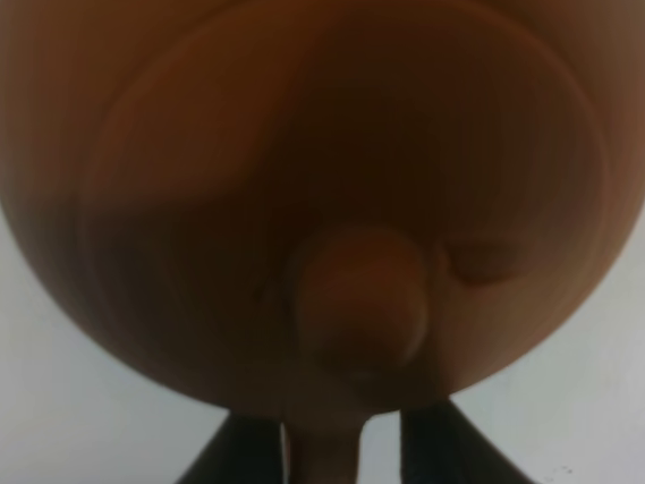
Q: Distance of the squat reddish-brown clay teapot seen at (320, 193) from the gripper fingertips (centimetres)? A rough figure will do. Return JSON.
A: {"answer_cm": 6}
